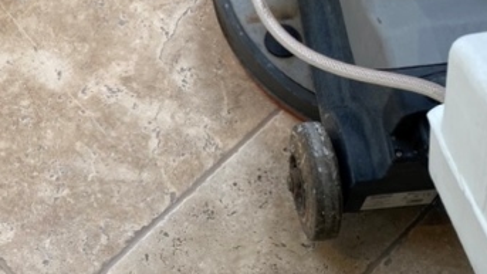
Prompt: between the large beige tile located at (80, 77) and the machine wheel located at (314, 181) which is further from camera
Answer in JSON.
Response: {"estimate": "large beige tile"}

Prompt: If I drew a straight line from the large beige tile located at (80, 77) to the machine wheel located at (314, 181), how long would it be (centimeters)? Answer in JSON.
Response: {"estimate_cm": 36.6}

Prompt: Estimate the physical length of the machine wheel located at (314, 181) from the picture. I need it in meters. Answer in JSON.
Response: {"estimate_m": 0.121}

